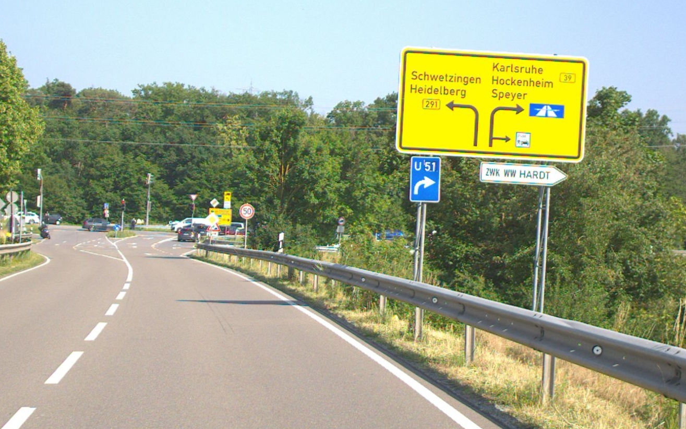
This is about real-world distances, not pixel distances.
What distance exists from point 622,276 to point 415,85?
7781mm

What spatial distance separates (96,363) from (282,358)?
80.8 inches

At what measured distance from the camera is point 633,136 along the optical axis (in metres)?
37.9

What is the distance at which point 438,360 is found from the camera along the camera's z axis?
18924mm

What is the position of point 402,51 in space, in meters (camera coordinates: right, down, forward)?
(1.01, -2.72, 30.12)

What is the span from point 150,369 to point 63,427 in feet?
16.4

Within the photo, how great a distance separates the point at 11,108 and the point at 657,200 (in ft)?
125

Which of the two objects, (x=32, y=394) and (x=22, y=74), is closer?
(x=32, y=394)

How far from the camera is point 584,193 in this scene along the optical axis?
35.7 meters

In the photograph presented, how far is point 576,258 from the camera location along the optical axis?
35.0m

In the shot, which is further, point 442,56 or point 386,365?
point 442,56

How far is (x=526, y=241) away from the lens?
4078 cm

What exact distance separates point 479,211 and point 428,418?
26.9m

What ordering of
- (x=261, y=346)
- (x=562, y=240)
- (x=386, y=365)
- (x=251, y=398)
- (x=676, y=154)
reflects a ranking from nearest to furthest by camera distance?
(x=251, y=398), (x=386, y=365), (x=261, y=346), (x=562, y=240), (x=676, y=154)

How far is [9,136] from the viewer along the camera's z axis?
69.9m

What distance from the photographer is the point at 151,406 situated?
1436 centimetres

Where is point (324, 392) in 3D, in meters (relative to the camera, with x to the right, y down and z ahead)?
(-0.16, 1.54, 15.58)

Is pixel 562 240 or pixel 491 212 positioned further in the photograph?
pixel 491 212

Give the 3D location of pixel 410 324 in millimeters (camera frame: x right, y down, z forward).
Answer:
(960, 1552, 25373)

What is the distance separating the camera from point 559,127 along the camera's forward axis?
30.4m

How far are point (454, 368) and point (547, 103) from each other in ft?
42.5

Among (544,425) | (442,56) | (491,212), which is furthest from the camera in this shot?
(491,212)

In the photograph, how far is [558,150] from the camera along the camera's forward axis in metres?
30.4
